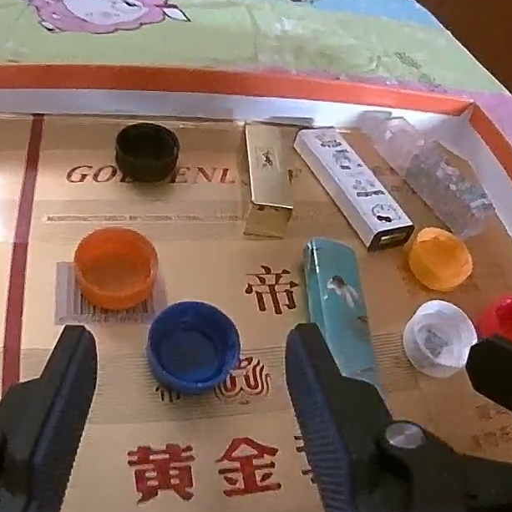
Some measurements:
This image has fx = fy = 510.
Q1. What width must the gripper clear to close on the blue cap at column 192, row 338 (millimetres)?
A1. 30 mm

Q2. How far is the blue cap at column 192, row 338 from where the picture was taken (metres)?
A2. 0.168 m

